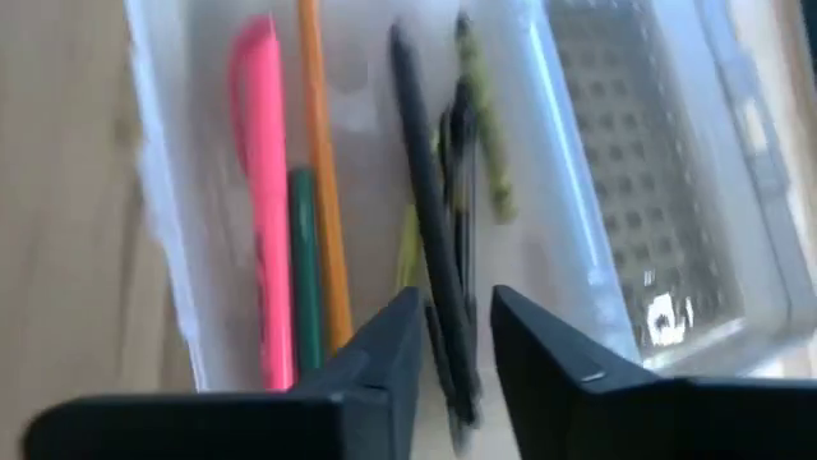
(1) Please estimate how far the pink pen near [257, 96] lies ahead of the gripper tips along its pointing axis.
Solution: 5 centimeters ahead.
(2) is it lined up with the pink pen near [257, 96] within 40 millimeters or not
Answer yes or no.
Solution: No.
